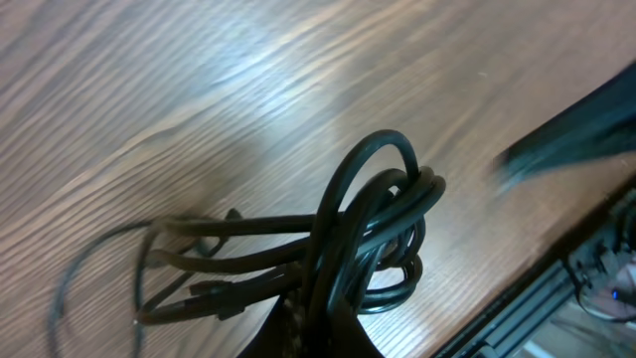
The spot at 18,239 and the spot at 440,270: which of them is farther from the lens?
The farther one is the spot at 440,270.
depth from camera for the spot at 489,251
Roughly 36.3 cm from the viewpoint.
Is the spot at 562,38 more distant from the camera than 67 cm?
no
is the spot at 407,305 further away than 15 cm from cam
yes
